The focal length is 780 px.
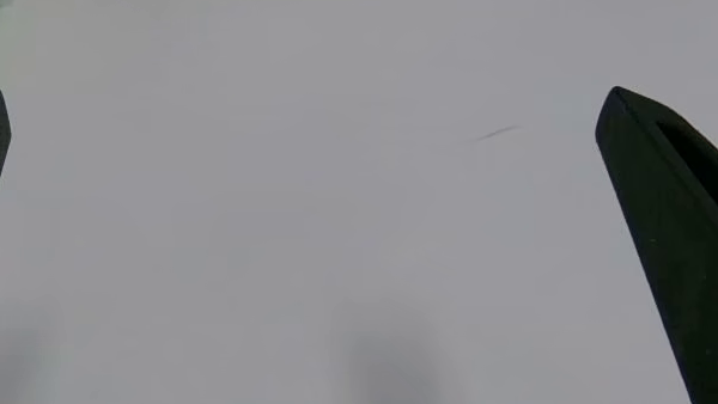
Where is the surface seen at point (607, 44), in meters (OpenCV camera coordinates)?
(0.097, -0.063, 0.323)

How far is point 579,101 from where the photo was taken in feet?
0.970

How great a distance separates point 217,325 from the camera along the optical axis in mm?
214

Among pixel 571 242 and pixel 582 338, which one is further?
pixel 571 242

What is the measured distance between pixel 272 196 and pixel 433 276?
0.187 feet

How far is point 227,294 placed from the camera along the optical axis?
222 mm

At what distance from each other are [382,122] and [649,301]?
0.333 ft

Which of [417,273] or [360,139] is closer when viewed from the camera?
[417,273]

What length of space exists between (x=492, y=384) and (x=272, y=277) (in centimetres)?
6.6

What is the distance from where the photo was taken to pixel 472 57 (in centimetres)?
31.1

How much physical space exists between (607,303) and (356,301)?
7.0cm

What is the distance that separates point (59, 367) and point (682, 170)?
16.1 centimetres

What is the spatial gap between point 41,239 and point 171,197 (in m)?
0.043

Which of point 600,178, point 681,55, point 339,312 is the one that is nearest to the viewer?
point 339,312

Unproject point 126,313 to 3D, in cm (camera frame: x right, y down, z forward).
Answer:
(-6.6, 3.2, 21.4)

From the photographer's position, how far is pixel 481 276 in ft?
0.770

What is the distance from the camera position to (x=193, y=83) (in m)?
0.288

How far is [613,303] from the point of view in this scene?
0.762ft

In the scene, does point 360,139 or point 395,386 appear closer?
point 395,386

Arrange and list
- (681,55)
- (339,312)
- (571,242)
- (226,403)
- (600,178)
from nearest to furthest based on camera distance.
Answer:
(226,403) < (339,312) < (571,242) < (600,178) < (681,55)

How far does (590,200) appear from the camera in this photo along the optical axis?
0.853 ft

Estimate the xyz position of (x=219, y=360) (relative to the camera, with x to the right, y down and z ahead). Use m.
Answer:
(-0.038, 0.042, 0.207)

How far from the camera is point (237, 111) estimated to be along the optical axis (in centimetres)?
27.8
